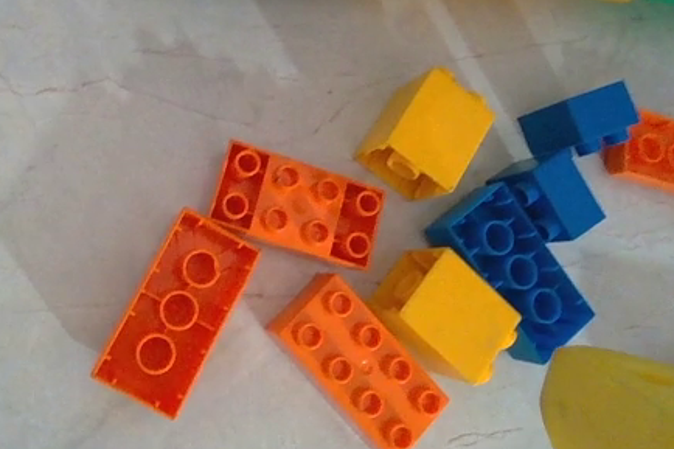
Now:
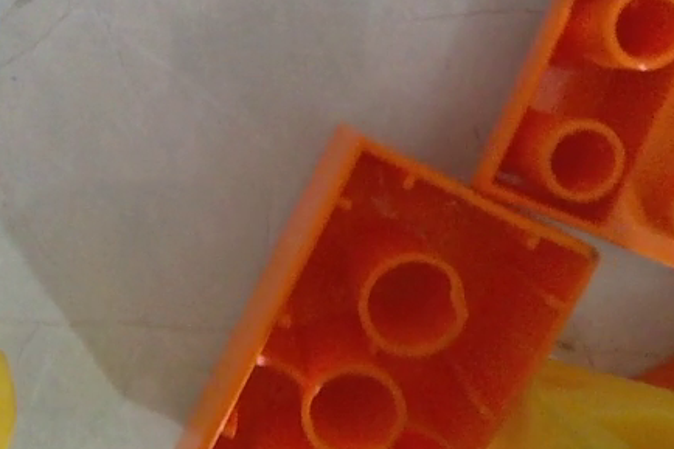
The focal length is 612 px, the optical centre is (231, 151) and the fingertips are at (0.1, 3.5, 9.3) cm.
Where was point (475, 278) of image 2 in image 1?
[221, 259]
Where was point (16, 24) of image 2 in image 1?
[25, 178]
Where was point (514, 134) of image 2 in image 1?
[216, 199]
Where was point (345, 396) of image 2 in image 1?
[175, 304]
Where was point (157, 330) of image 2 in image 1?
[89, 308]
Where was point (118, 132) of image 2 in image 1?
[71, 222]
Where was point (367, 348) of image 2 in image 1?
[184, 285]
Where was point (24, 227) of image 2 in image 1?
[29, 267]
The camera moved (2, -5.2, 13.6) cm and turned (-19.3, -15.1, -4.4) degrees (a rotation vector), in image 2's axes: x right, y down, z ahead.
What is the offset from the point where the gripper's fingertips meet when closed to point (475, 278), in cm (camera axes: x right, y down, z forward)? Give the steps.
Same point in image 1: (221, 259)
Lens distortion: small
Corrected for the turn = (221, 259) rotated by (19.3, 15.1, 4.4) degrees = (386, 55)
Disparity in y = 55 − 278 = -223 px
Pixels from centre = 55 − 151 = -96 px
Depth = (focal length × move down − pixels from centre × move ahead) / disparity = (612 × (-5.2) − (-96) × 13.6) / (-223) = (-3182.4 − (-1305.6)) / (-223) = -1876.8 / (-223) = 8.4 cm
Right of the camera = (x − centre x) × depth / focal length = (475 − 231) × 8.4 / 612 = 3.3 cm
Down from the camera = (y − centre y) × depth / focal length = (278 − 151) × 8.4 / 612 = 1.7 cm
From the fingertips = (right, down, depth) − fingertips = (3.3, 1.7, 8.4) − (0.1, 3.5, 9.3) = (3.2, -1.8, -0.9) cm
Between the fingers? no
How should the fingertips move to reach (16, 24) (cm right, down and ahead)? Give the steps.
Same point in image 1: (25, 178)
Lens distortion: small
Corrected for the turn = (25, 178) rotated by (19.3, 15.1, 4.4) degrees = (196, -40)
Disparity in x = 196 − 16 = 180 px
Pixels from centre = 196 − 231 = -35 px
Depth = (focal length × move right − pixels from centre × move ahead) / disparity = (612 × 2 − (-35) × 13.6) / 180 = (1224 − (-476)) / 180 = 1700 / 180 = 9.4 cm
Right of the camera = (x − centre x) × depth / focal length = (16 − 231) × 9.4 / 612 = -3.3 cm
Down from the camera = (y − centre y) × depth / focal length = (24 − 151) × 9.4 / 612 = -2.0 cm
From the fingertips = (right, down, depth) − fingertips = (-3.3, -2.0, 9.4) − (0.1, 3.5, 9.3) = (-3.4, -5.5, 0.1) cm
Between the fingers? no
